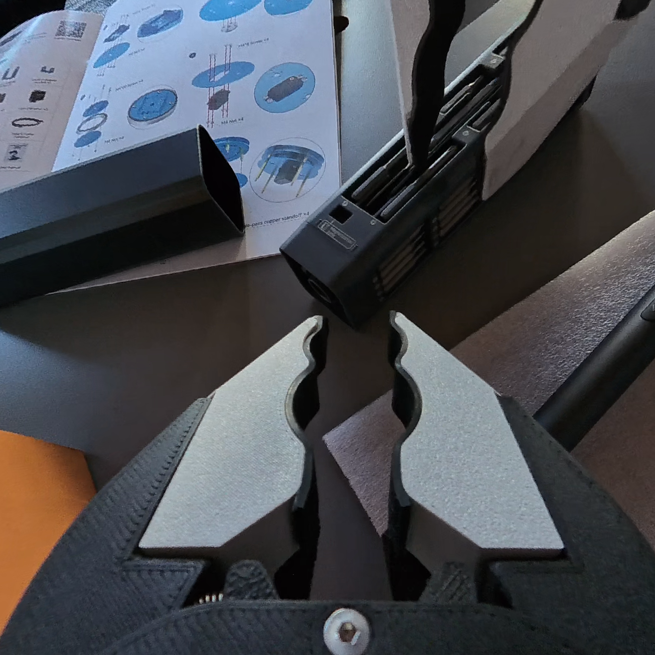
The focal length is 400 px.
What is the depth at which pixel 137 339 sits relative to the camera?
22.2 centimetres

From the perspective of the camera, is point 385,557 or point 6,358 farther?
point 6,358

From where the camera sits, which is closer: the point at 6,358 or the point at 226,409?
the point at 226,409

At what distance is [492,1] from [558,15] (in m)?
0.062

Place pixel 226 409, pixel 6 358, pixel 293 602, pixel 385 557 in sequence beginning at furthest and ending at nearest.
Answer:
pixel 6 358, pixel 385 557, pixel 226 409, pixel 293 602

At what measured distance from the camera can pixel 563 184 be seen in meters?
0.186

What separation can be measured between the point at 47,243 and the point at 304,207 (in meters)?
0.128

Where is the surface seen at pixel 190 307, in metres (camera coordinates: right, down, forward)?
(-0.071, -0.010, 0.222)

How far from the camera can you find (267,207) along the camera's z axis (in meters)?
0.236

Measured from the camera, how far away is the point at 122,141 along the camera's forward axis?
288 millimetres

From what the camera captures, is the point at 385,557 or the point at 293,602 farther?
the point at 385,557

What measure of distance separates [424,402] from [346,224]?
0.095 meters

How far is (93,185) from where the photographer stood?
0.210m

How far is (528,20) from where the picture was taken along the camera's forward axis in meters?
0.106

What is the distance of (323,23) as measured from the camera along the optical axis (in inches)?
10.98

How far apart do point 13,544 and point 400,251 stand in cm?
16.9

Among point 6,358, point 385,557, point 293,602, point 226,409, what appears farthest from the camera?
point 6,358

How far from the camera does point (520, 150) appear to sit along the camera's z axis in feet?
0.429

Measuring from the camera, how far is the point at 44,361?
23.5 centimetres

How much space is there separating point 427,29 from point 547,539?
14.0 cm

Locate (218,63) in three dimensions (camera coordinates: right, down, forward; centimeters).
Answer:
(-7.1, -17.7, 29.3)

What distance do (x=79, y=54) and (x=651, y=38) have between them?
407mm

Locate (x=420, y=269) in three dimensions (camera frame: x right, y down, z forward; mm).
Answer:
(45, -27, 190)
